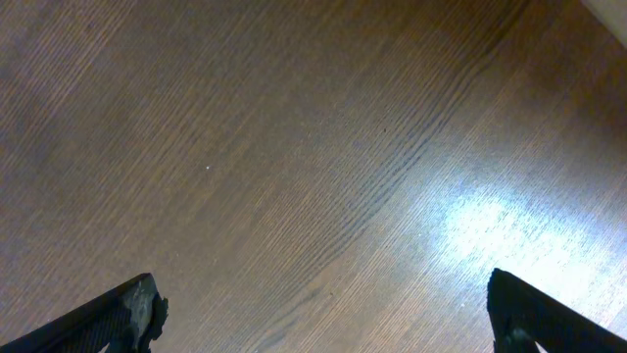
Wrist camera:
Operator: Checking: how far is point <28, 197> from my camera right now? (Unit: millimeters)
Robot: 262 millimeters
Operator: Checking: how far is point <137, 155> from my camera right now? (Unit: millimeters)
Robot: 269 millimeters
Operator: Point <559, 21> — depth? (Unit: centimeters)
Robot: 30.2 centimeters
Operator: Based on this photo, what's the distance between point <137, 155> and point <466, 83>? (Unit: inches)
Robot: 11.9 inches
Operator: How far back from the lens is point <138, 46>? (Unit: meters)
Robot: 0.262 meters
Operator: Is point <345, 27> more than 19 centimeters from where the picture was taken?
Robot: yes
